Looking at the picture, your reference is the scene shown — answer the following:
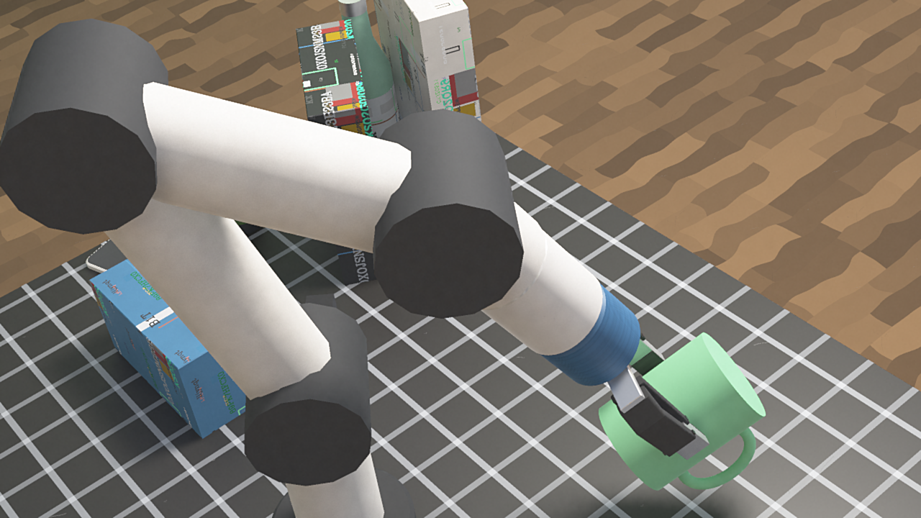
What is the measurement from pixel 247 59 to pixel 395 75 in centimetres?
194.5

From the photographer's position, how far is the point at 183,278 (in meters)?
0.907

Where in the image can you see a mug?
[706,408]

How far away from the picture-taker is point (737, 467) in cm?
111.3

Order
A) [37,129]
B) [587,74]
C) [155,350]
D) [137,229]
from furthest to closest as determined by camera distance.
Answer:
[587,74], [155,350], [137,229], [37,129]

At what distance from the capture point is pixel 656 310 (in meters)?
1.351

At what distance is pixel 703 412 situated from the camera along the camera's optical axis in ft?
3.457

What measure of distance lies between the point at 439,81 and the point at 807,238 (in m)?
1.460

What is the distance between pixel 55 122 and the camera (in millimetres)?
798

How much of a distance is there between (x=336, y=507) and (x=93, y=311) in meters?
0.494

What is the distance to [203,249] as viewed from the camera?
903mm

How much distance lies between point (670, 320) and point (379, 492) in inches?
14.83

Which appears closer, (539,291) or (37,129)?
(37,129)

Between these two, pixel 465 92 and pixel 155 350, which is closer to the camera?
pixel 155 350

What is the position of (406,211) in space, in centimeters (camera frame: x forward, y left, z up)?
(83.2, 3.4, 3.0)

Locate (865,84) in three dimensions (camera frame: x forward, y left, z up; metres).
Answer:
(2.989, -0.920, 0.396)

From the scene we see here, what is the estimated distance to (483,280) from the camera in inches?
34.14

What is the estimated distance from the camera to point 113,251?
4.948ft
